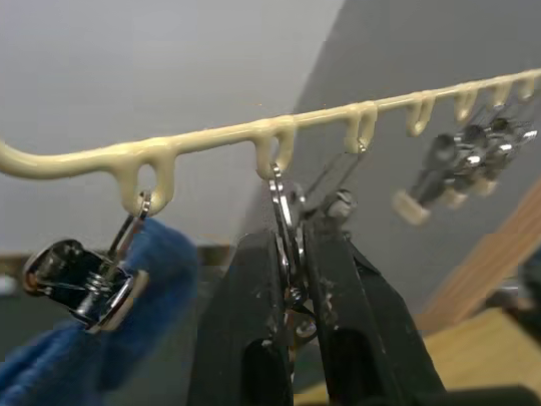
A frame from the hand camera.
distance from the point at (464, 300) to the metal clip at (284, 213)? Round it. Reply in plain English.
My estimate is 17 inches.

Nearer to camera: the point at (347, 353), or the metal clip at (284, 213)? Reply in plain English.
That would be the point at (347, 353).

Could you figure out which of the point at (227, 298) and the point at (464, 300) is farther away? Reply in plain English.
The point at (464, 300) lies farther out.

